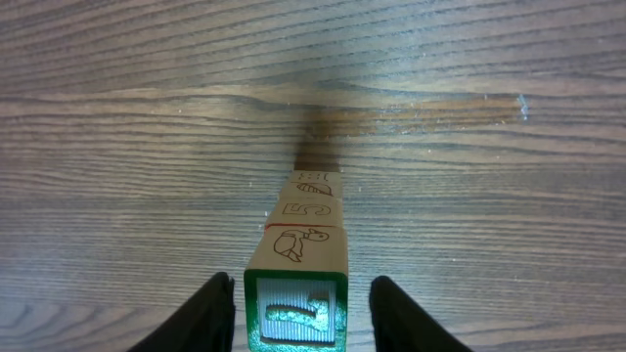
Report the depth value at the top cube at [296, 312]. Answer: Estimated at 3.6 inches.
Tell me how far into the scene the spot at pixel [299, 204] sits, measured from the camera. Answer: It's roughly 5.4 inches from the lens.
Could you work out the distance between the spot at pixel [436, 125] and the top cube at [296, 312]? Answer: About 5.7 inches.
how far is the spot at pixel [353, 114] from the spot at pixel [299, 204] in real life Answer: Approximately 3.2 inches.
